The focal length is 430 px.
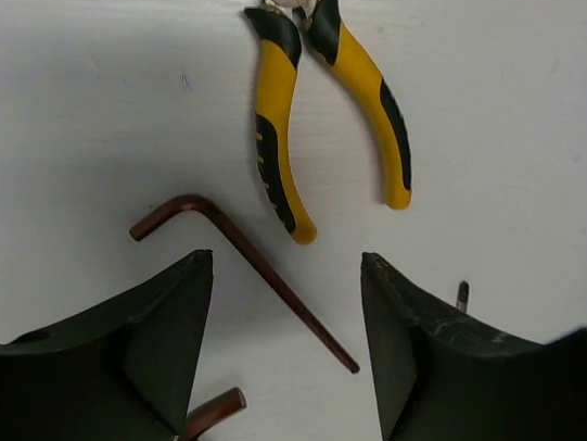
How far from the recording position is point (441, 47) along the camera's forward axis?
0.18m

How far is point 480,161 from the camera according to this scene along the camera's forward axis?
0.673 feet

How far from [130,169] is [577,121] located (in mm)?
213

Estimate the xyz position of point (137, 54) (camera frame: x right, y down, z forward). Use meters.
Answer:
(-0.056, -0.059, 0.151)

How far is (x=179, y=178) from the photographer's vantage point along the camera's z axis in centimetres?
17.4

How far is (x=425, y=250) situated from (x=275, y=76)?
12.2 centimetres

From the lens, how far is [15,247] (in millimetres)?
171

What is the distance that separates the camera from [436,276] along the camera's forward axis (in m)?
0.23

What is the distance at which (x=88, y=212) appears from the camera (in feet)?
0.56

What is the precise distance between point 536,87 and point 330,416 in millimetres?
212

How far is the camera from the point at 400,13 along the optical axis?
0.17 metres

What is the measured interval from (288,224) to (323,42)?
73mm

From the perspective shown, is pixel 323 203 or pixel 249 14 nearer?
pixel 249 14

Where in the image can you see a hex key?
(251, 254)

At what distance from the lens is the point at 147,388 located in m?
0.09

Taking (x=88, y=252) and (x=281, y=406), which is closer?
(x=88, y=252)

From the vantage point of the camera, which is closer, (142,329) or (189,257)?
(142,329)

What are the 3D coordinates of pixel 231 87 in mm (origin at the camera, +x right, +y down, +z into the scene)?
(-24, -51, 164)
